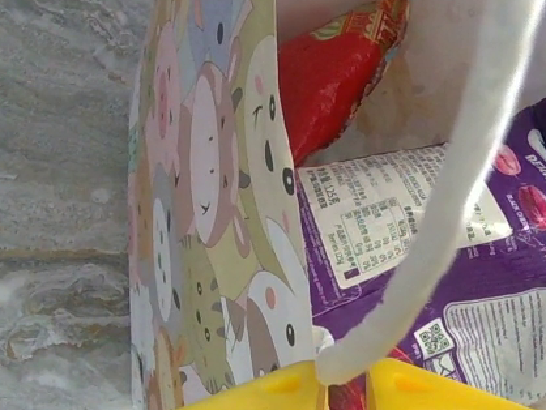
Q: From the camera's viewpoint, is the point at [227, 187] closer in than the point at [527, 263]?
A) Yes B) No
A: A) Yes
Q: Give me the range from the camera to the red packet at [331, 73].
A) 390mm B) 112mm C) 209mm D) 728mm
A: C) 209mm
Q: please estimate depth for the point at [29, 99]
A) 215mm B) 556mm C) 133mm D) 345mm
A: D) 345mm
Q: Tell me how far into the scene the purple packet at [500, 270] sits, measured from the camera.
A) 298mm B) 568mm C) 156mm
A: C) 156mm
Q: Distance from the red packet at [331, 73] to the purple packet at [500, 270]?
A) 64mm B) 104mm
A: B) 104mm
